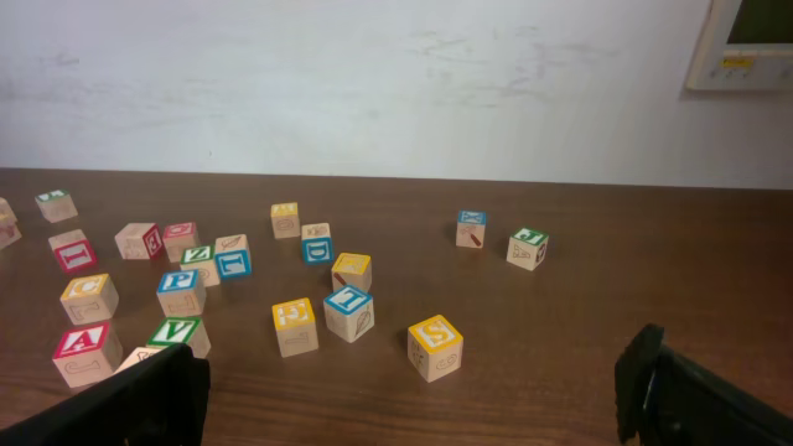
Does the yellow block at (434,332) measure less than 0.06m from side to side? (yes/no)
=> yes
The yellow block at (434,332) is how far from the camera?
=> 0.303m
